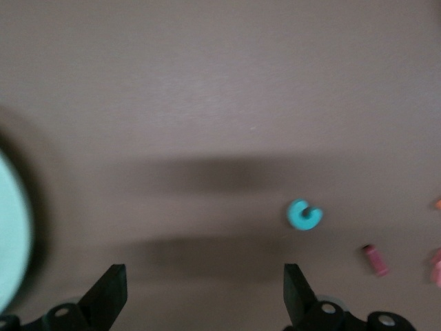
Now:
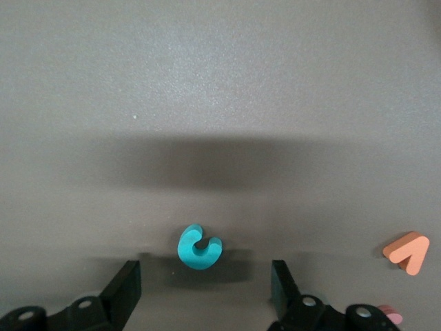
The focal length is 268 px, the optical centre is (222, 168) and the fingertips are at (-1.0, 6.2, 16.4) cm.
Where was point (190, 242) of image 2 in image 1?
[298, 210]
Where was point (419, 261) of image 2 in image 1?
out of view
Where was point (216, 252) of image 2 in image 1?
[317, 216]
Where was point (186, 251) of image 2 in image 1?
[295, 217]
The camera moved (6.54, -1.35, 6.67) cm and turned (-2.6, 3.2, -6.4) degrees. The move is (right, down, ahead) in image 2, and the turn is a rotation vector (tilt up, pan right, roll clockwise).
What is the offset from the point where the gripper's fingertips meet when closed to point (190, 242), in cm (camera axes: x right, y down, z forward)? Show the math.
Match in image 1: (298, 210)
Lens distortion: small
Without the rotation = (298, 210) rotated by (2.6, -3.2, 6.4) degrees = (277, 204)
Shift in x = 277 - 190 = 87 px
Pixels from centre = 277 - 222 = 55 px
Depth = (focal length * move right - pixels from centre * move ahead) / shift = (268 * 6.54 - 55 * 6.67) / 87 = (1752.72 - 366.85) / 87 = 1385.87 / 87 = 15.9 cm
Right of the camera = (x - centre x) * depth / focal length = (190 - 222) * 15.9 / 268 = -1.9 cm
Down from the camera = (y - centre y) * depth / focal length = (242 - 168) * 15.9 / 268 = 4.4 cm
Offset = (right, down, depth) - fingertips = (-1.9, 4.4, 15.9) - (-1.0, 6.2, 16.4) = (-0.9, -1.8, -0.5) cm
If I closed now, would that point be between the fingertips? no
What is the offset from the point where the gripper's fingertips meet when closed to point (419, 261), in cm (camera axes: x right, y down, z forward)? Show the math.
Match in image 1: out of view, so can't triangulate
Depth by eye ~ 16.1 cm
Right of the camera ~ 12.0 cm
Down from the camera ~ 5.7 cm
Offset = (right, down, depth) - fingertips = (12.0, 5.7, 16.1) - (-1.0, 6.2, 16.4) = (13.0, -0.5, -0.3) cm
If I closed now, would that point be between the fingertips? no
